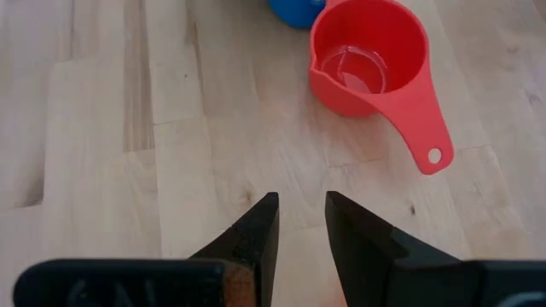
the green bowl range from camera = Not in frame.
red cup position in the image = x=367, y=60
